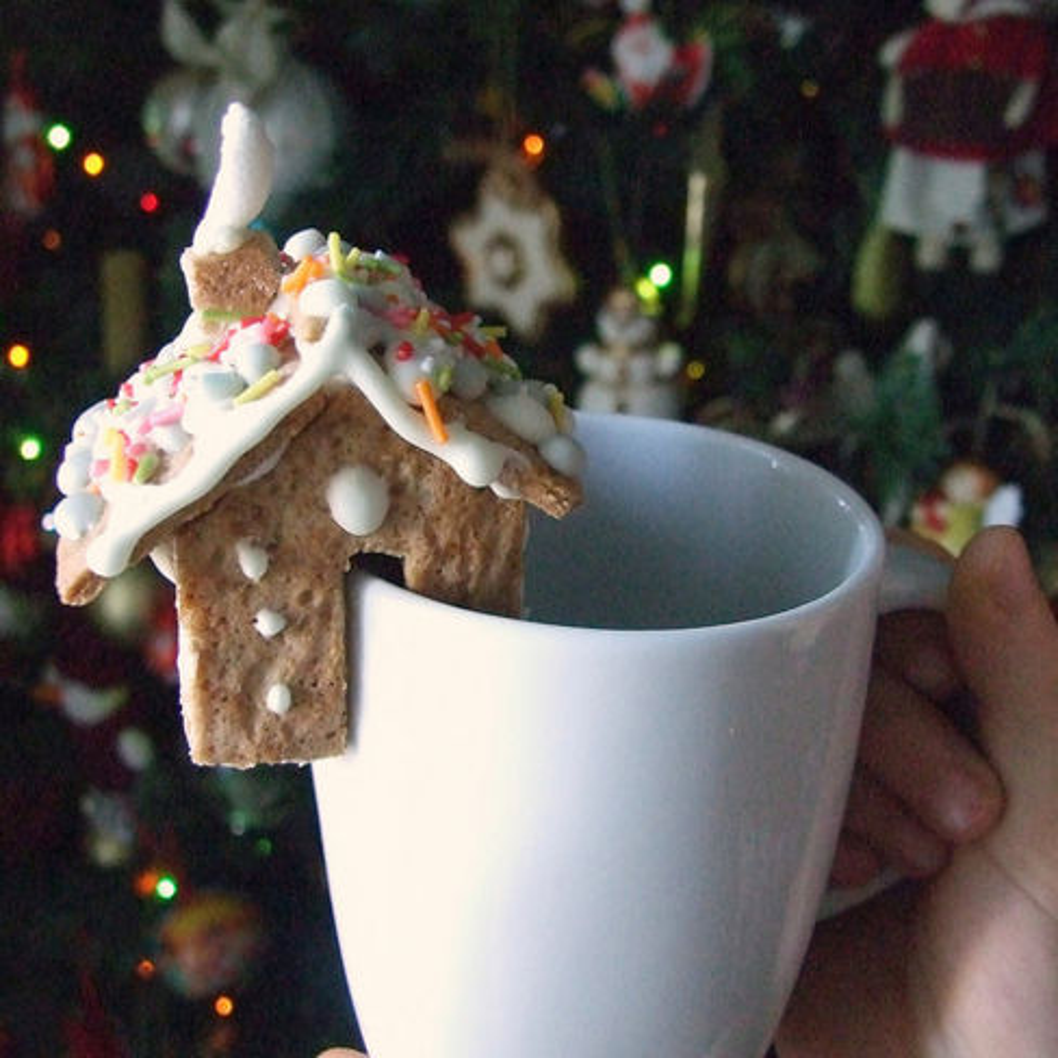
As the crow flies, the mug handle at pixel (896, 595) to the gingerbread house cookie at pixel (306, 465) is 122 millimeters.
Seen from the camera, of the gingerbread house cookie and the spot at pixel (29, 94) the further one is the spot at pixel (29, 94).
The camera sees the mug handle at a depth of 381 millimeters.
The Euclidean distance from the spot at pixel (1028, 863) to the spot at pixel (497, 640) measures 135 millimeters.
